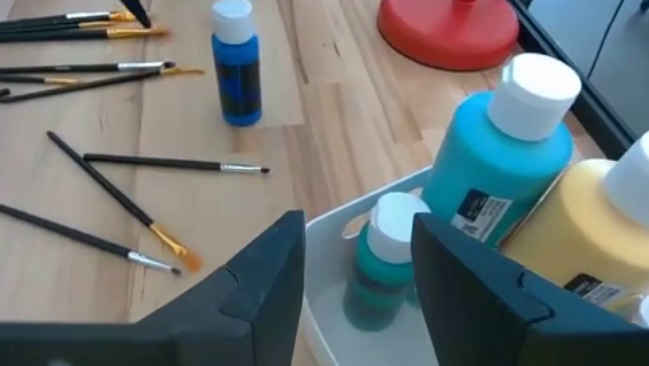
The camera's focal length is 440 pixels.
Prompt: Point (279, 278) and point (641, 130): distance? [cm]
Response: My estimate is 205.9 centimetres.

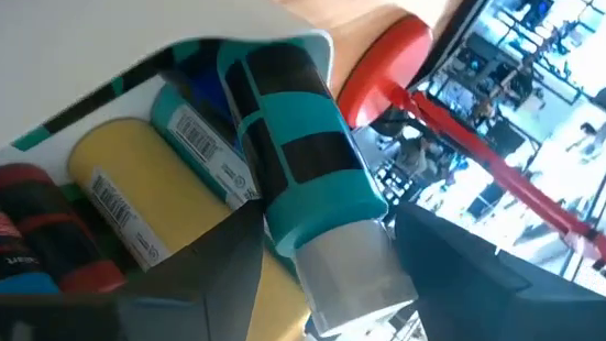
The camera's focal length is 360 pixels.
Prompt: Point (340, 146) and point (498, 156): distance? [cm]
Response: My estimate is 34.6 centimetres.

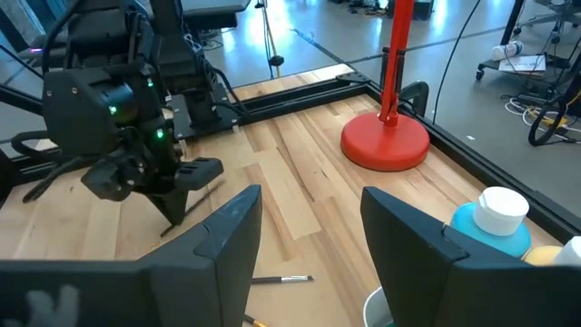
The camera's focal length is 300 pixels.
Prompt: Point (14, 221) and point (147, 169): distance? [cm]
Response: My estimate is 29.7 centimetres.

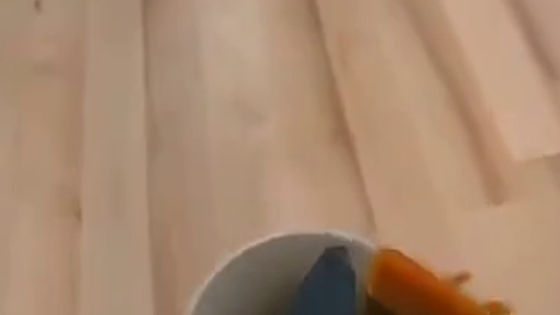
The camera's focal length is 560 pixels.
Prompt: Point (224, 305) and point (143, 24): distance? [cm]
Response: My estimate is 31.7 centimetres.

